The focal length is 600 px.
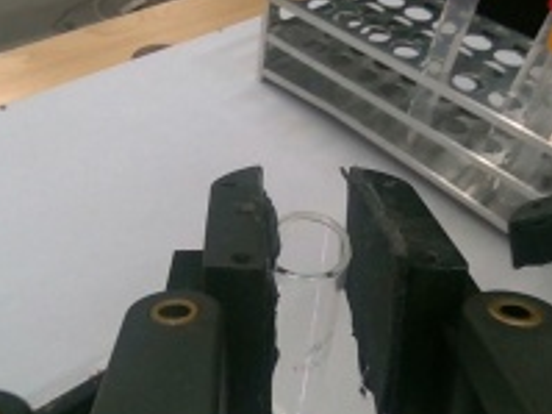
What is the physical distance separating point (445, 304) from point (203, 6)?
56.2 cm

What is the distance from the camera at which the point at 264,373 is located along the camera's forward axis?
0.083 meters

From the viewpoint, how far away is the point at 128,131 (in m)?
0.404

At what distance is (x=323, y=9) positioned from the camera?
413 mm

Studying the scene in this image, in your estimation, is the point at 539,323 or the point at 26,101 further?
the point at 26,101

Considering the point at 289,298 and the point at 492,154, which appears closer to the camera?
the point at 289,298

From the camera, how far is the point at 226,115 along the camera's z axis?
0.430 metres

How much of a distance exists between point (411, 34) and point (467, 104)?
7.3 cm

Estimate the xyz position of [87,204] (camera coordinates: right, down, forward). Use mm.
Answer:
(-112, -2, 350)

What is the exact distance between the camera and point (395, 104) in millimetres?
386

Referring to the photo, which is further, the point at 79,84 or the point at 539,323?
the point at 79,84

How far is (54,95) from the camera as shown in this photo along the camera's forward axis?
1.389 ft

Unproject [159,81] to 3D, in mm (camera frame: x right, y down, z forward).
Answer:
(-88, -94, 452)

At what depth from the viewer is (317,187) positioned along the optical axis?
15.14 inches

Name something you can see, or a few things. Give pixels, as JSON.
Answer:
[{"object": "clear uncapped tube", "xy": [303, 295]}]

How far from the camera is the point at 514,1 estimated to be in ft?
3.468

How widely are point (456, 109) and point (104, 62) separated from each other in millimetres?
289

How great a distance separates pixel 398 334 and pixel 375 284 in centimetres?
1.0
